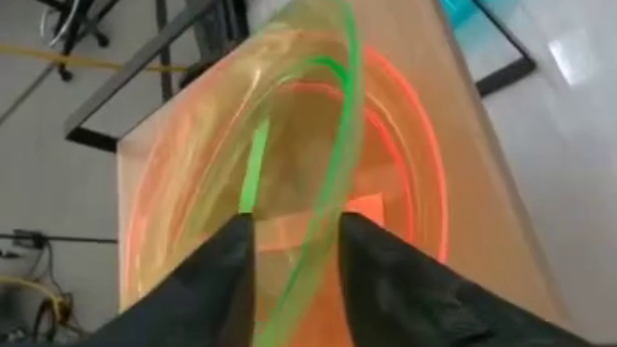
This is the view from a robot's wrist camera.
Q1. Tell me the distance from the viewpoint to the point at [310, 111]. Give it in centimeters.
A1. Approximately 18.6 centimeters

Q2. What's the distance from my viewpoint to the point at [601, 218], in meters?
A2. Approximately 0.273 meters

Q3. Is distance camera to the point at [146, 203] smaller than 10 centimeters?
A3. Nope

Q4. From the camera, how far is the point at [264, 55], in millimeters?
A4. Approximately 215 millimeters

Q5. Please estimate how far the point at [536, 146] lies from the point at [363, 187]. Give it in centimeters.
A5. Approximately 16.1 centimeters

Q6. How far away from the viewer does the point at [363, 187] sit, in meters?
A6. Approximately 0.181 meters

